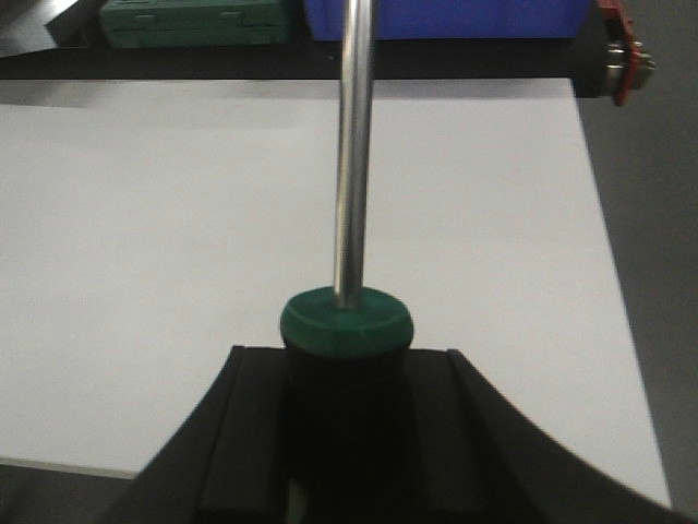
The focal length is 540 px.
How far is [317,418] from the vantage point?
99mm

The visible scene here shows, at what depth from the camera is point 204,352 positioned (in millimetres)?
565

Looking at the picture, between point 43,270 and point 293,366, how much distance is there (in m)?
0.68

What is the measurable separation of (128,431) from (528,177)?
556 millimetres

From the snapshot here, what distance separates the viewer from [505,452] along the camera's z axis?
76 mm

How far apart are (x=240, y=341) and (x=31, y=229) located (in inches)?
14.35

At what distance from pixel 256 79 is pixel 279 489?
0.95 metres

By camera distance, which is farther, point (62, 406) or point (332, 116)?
point (332, 116)

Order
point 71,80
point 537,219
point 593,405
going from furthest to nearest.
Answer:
point 71,80
point 537,219
point 593,405

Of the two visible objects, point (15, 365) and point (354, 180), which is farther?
point (15, 365)

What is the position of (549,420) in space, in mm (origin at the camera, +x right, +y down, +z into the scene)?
(177, 158, 479)

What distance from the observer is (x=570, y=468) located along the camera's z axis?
0.07 meters

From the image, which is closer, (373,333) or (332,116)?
(373,333)

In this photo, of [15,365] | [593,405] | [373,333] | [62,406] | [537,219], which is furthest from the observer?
[537,219]

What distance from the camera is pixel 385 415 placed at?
0.10 m

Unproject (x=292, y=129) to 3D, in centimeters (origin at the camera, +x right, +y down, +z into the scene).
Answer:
(-8.7, -17.5, 84.3)

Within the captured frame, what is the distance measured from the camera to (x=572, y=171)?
2.362 ft

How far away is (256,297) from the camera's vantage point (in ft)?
2.00

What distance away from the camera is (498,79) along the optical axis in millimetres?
894

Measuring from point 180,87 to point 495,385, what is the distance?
761 millimetres

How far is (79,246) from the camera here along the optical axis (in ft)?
2.28

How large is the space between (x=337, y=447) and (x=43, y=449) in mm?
522

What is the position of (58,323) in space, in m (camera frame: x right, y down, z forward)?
(-0.324, 0.092, 0.610)
